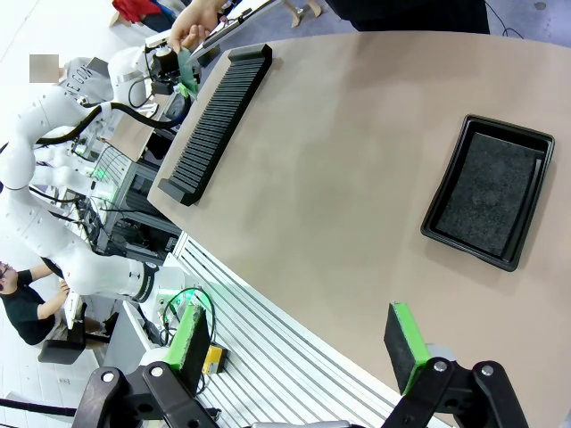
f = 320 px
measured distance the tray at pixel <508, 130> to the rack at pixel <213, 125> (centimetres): 71.5
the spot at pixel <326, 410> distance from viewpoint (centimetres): 57.3
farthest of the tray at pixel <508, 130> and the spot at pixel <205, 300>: spot at pixel <205, 300>
